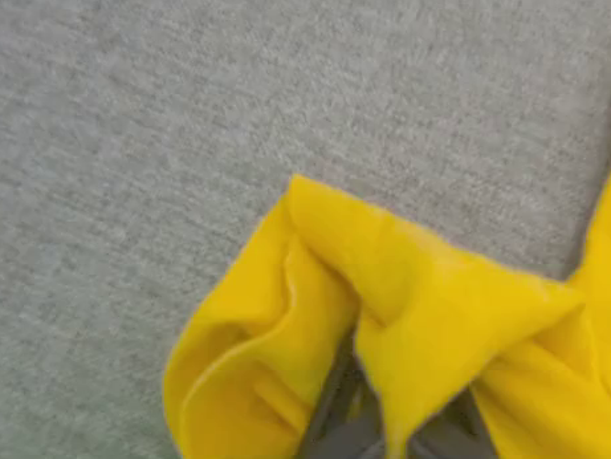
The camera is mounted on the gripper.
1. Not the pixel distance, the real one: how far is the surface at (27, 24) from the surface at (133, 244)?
Approximately 4.4 cm.
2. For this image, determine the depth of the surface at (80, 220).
10.7 cm.
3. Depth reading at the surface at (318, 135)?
11.6 cm from the camera.
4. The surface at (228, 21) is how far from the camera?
Approximately 12.3 cm.
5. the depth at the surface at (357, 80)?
About 12.1 cm.
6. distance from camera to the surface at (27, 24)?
Approximately 11.9 cm.
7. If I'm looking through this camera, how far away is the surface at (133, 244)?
It's 10.7 cm away.
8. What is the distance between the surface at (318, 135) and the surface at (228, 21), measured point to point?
Roughly 2.7 cm in a straight line.
